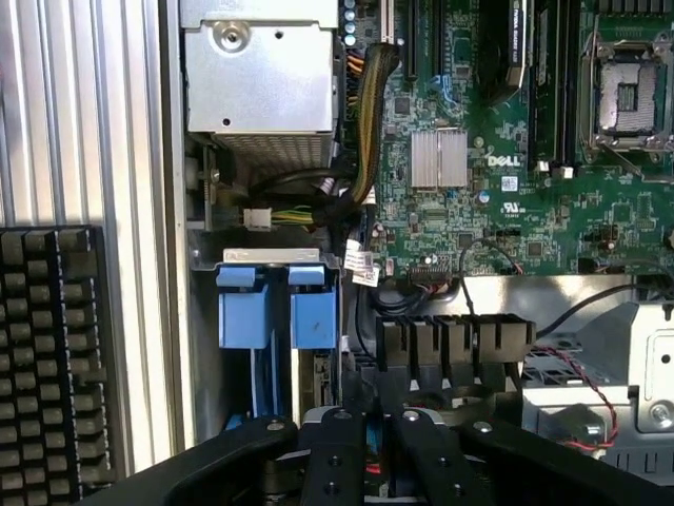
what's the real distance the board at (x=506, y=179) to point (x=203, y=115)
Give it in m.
0.250

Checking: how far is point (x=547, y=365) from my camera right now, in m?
0.306

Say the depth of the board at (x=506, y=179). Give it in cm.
33.5

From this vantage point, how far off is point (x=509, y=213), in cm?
33.7

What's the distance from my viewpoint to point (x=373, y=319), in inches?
13.4

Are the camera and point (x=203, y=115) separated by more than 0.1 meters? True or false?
True.

